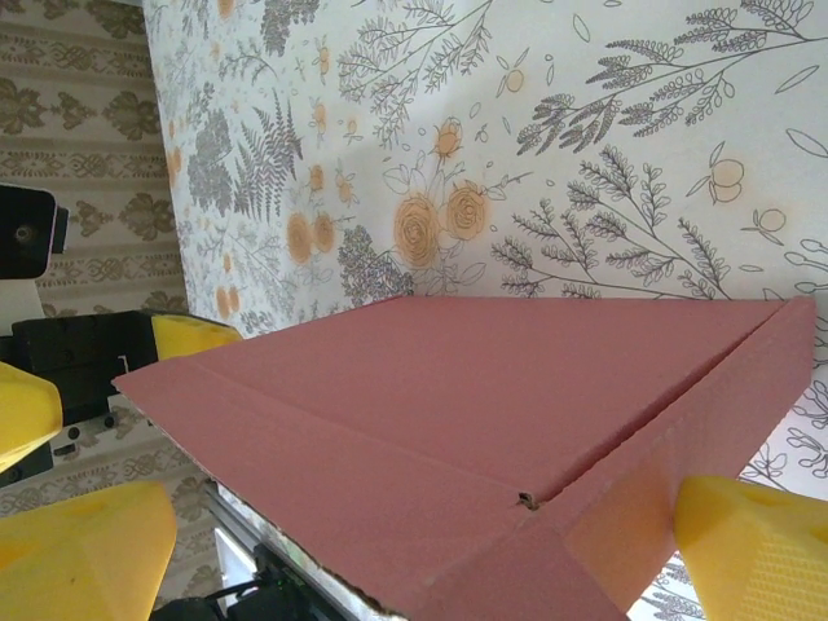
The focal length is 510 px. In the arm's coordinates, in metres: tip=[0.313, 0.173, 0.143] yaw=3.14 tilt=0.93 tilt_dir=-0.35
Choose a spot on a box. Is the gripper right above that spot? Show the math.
Box: at (439, 413)
Where the gripper would land: (717, 370)
Error right in the image ≈ -0.012 m
Error up in the image ≈ 0.010 m, ignoring height (the point only appears below the landing spot because of the viewpoint)
Image right, in the arm's axes = (cos(yaw), sin(yaw)) = (cos(3.14), sin(3.14)) = (-1.000, 0.002)
Image up, in the arm's axes = (-sin(yaw), cos(yaw)) = (-0.002, -1.000)
Move = error right · image right + error up · image up = -0.012 · (-1.000, 0.002) + 0.010 · (-0.002, -1.000) = (0.012, -0.010) m
Goal = tip + move = (0.313, 0.173) + (0.012, -0.010) = (0.325, 0.163) m
Distance to move = √(0.012² + (-0.010)²) = 0.016 m
Lined up (within 0.02 m)? 0.016 < 0.02, so yes
